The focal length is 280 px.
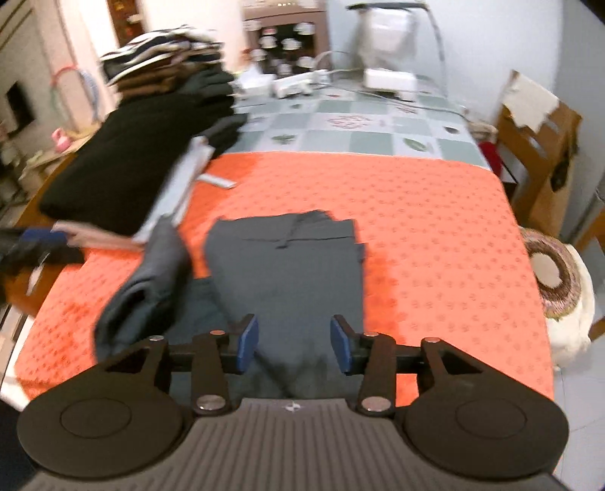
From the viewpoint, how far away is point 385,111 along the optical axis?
0.643 m

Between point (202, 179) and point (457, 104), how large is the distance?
110.8 cm

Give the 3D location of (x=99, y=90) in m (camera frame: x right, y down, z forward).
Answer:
(-1.953, -1.633, 1.937)

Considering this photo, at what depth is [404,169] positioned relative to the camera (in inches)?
18.21

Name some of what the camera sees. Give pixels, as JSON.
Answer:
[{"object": "grey trousers", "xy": [287, 272]}]

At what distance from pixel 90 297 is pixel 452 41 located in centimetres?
138.2

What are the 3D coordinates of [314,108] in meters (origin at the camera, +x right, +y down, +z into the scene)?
(0.050, -0.394, 0.688)

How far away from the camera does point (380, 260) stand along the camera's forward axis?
0.345 meters

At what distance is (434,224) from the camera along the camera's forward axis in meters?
0.373

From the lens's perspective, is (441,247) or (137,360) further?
(441,247)

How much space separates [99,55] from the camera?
1.660 metres

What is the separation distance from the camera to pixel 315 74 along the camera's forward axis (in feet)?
2.476

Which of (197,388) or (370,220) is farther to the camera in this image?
(370,220)

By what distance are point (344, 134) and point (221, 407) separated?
606 millimetres

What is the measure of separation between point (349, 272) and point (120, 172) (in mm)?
359

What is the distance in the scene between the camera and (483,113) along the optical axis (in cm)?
94.3

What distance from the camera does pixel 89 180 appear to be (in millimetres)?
342

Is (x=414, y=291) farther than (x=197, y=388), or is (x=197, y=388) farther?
(x=414, y=291)
